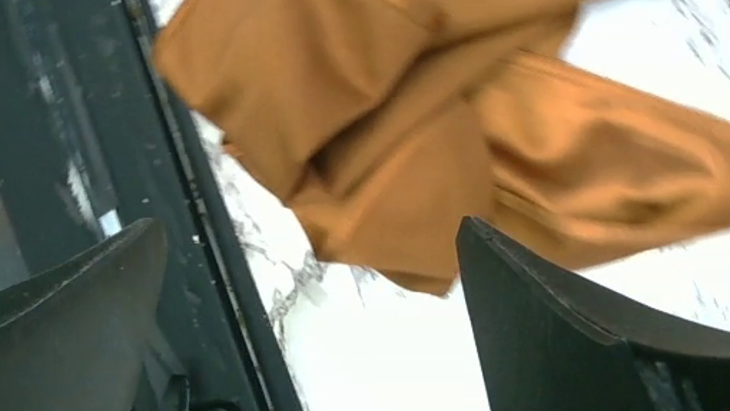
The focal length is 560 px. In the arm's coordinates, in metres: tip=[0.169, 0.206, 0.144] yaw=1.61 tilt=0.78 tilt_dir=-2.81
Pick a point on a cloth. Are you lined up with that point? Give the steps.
Cloth: pixel (374, 25)
Where the gripper would land if lowered vertically: (370, 181)
Gap right in the image: about 0.003 m
Gap up in the image: about 0.061 m
Image right, in the arm's axes = (cos(yaw), sin(yaw)) = (cos(1.61), sin(1.61)) = (-0.039, 0.999)
Image up, in the arm's axes = (-sin(yaw), cos(yaw)) = (-0.999, -0.039)
Move = gap right * image right + gap up * image up = 0.003 * (-0.039, 0.999) + 0.061 * (-0.999, -0.039) = (-0.061, 0.001) m
Goal = tip + move = (0.169, 0.206) + (-0.061, 0.001) = (0.108, 0.207) m
Distance to move = sqrt((-0.061)^2 + 0.001^2) = 0.061 m
Lined up (within 0.02 m)? 0.061 >= 0.02, so no
